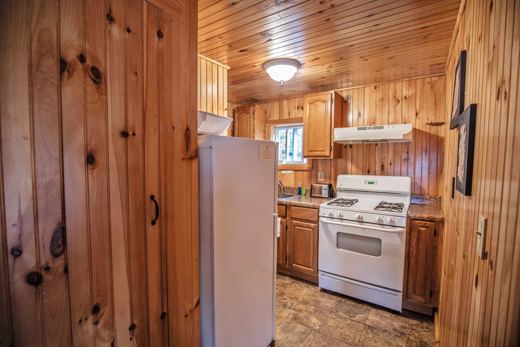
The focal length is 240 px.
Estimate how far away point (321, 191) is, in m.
3.186
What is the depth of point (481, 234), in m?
0.747
